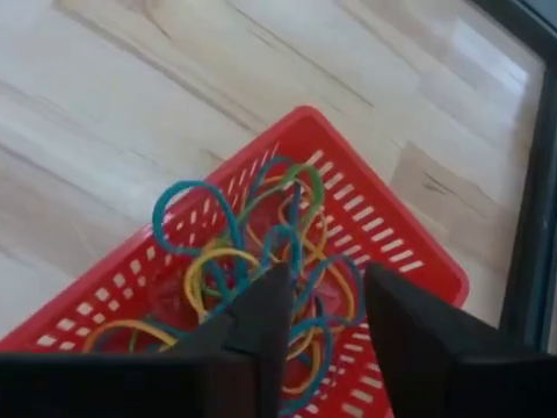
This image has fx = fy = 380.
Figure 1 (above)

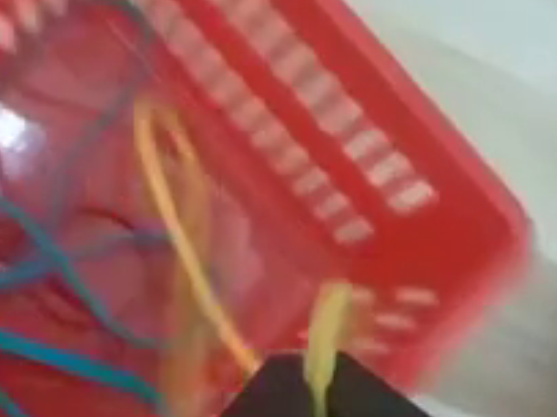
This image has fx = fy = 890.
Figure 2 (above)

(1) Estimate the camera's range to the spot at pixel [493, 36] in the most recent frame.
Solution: about 9.5 inches
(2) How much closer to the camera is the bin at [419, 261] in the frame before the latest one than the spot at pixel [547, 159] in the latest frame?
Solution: 2.4 inches
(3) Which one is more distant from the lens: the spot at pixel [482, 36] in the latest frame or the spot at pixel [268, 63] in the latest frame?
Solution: the spot at pixel [482, 36] in the latest frame
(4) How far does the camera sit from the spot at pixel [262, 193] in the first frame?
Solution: about 7.0 inches
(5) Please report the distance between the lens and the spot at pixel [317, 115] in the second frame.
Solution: about 7.4 inches
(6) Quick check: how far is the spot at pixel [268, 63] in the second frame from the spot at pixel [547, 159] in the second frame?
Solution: about 3.6 inches
